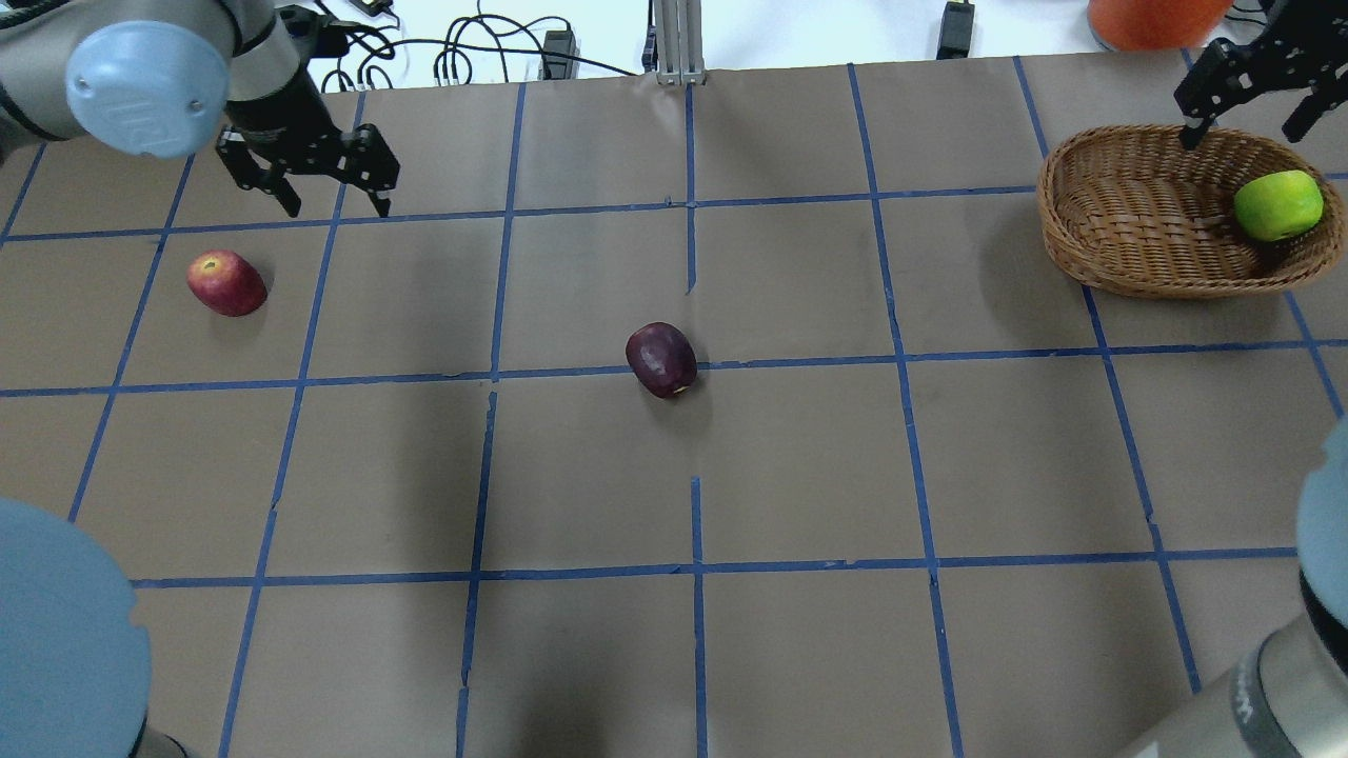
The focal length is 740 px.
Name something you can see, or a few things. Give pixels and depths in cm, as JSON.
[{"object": "orange round object", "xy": [1128, 25], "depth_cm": 110.2}, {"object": "aluminium frame post", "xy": [677, 23], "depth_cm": 97.3}]
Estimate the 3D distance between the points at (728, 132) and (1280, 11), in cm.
61.1
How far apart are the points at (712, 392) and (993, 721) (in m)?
0.441
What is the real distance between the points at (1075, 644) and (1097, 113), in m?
0.704
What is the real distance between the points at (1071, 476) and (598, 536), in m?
0.521
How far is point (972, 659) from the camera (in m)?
0.736
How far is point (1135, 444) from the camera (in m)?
0.819
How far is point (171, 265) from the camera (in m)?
0.989
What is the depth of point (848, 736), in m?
0.712
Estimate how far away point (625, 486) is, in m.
0.828
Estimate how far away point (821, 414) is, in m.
0.851
